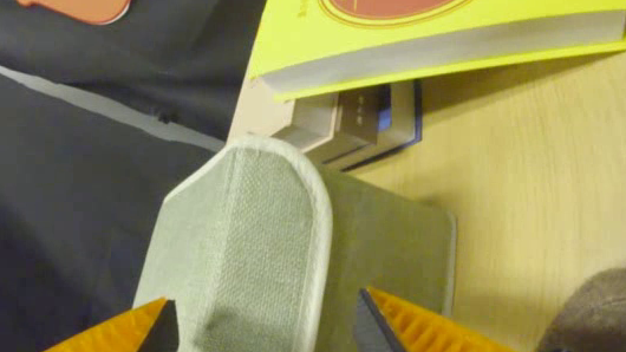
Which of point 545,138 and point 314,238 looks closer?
point 314,238

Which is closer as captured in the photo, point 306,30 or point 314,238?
point 314,238

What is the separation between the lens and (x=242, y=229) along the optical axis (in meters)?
0.174

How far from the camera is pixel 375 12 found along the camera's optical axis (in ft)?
0.753

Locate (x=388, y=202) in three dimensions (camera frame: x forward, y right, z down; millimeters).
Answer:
(217, 43, 17)

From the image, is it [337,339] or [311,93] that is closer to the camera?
[337,339]

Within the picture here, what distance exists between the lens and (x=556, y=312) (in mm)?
166

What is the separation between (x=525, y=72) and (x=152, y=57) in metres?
0.741

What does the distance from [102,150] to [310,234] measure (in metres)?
0.894

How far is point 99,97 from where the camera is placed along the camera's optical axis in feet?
3.062

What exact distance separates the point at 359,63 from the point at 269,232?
0.135 m

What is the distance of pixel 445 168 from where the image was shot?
11.40 inches

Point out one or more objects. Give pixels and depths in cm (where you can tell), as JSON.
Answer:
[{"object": "yellow book", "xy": [444, 0], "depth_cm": 20.4}, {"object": "shoe", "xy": [621, 312]}, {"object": "table", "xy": [610, 161]}, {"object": "storage box", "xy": [243, 301], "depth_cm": 16.2}]

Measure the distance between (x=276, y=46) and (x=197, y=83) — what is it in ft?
2.003

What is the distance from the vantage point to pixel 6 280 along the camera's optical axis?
0.739 m

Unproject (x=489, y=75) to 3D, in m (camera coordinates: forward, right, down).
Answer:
(0.280, 0.145, -0.089)

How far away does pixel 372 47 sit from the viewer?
22.0 centimetres

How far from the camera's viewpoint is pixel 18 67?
838 mm
